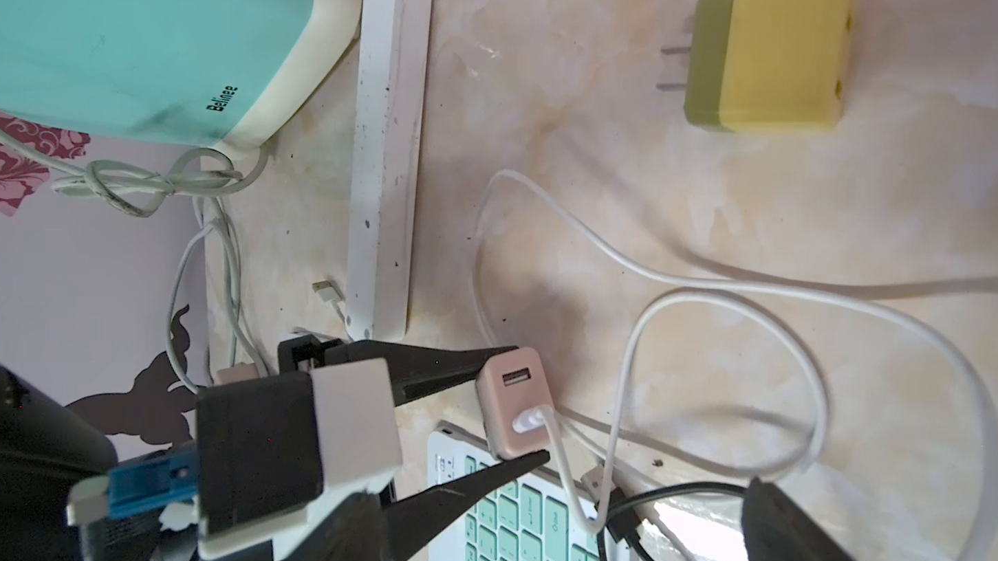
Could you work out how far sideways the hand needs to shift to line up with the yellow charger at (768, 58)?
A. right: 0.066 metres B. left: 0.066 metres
A.

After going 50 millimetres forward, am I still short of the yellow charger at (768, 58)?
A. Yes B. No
A.

